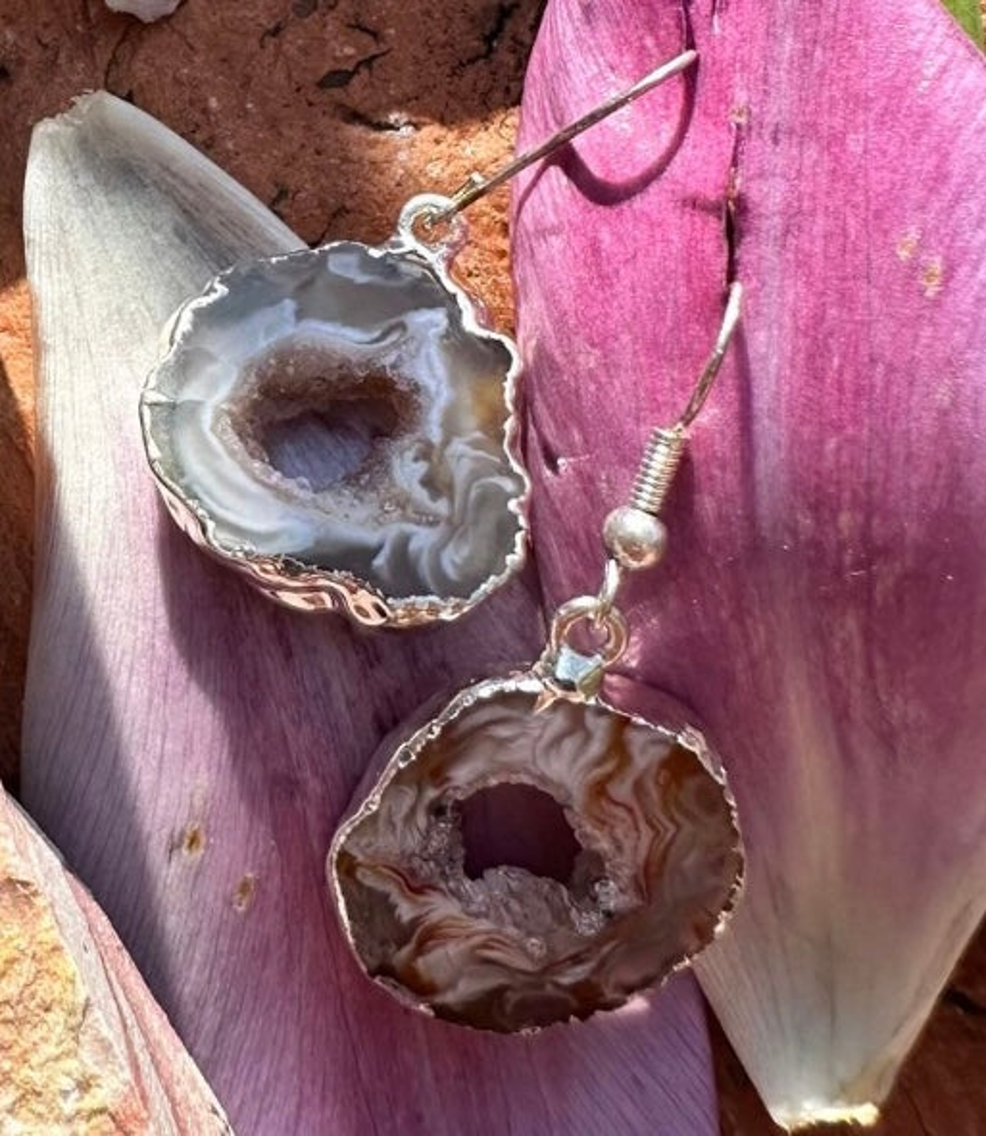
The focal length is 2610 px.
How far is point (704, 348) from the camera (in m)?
0.124
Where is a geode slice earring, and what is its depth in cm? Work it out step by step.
Location: (600, 792)
Opposite edges: (462, 1023), (739, 291)
Apparent size = √((739 - 462)² + (1023 - 291)²) = 783 px
Physical size ≈ 3.8 cm
Distance = focal length · physical size / apparent size = 2610 · 3.8 / 783 = 12.7 cm
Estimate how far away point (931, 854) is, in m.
0.127
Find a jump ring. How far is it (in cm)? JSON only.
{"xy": [596, 619], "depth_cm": 12.5}
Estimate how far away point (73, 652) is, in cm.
12.9
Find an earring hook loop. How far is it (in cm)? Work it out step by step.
Location: (560, 137)
Opposite edges: (433, 218), (696, 52)
Apparent size = √((696 - 433)² + (218 - 52)²) = 311 px
Physical size ≈ 1.6 cm
Distance = focal length · physical size / apparent size = 2610 · 1.6 / 311 = 13.4 cm
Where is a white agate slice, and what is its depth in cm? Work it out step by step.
Location: (343, 431)
Opposite edges: (204, 293), (493, 585)
Apparent size = √((493 - 204)² + (585 - 293)²) = 411 px
Physical size ≈ 2.0 cm
Distance = focal length · physical size / apparent size = 2610 · 2.0 / 411 = 12.7 cm
